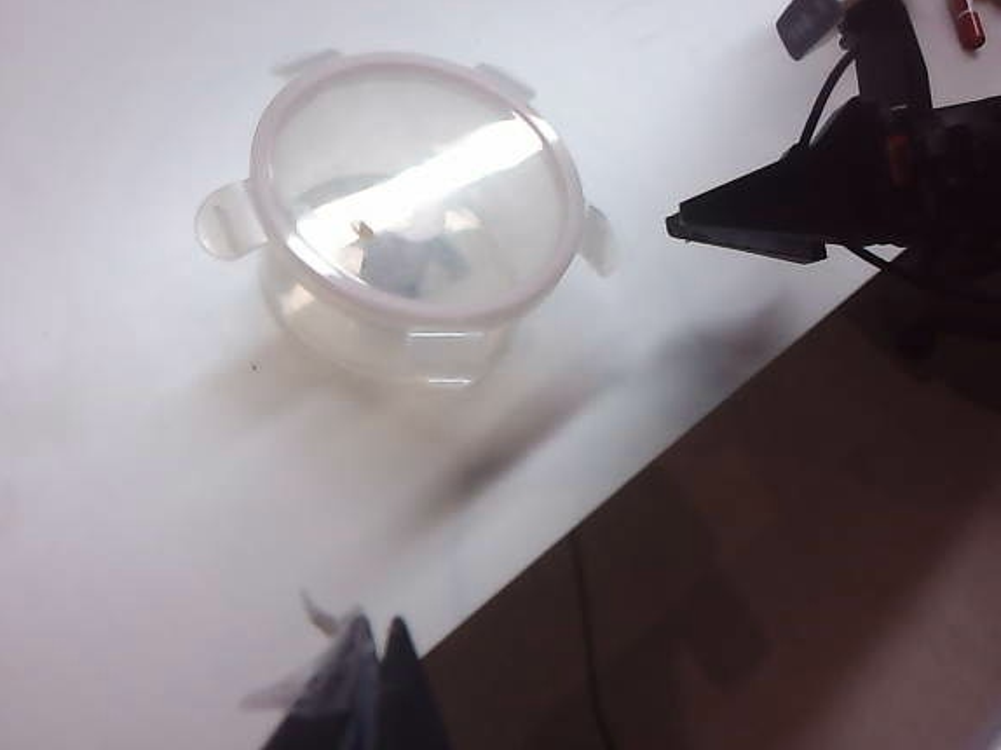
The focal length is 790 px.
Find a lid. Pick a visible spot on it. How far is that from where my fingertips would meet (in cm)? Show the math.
Where the fingertips would meet: at (380, 650), depth ~ 9.5 cm
Lid: at (414, 184), depth ~ 38.8 cm
Forward = object depth - fingertip depth = 38.8 - 9.5 = 29.3 cm
Right of the fingertips ~ -1.2 cm
Down from the fingertips ~ -11.1 cm
Total distance = sqrt(forward**2 + right**2 + down**2) = sqrt(29.3**2 + (-1.2)**2 + (-11.1)**2) = 31.4 cm
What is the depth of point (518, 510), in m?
0.39
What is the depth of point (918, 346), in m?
1.57
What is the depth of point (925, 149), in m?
0.32
